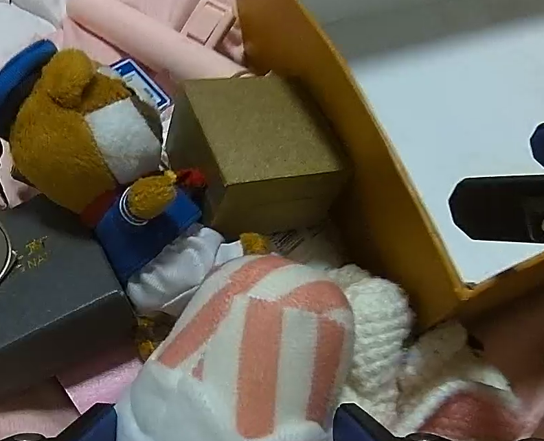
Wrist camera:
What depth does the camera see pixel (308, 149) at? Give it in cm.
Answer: The z-distance from the camera to pixel (308, 149) is 20.2 centimetres.
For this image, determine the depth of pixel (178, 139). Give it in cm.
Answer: From the lens, pixel (178, 139) is about 21.6 centimetres away.
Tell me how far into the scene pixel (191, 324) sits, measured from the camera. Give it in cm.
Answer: Measured from the camera, pixel (191, 324) is 13.6 centimetres away.
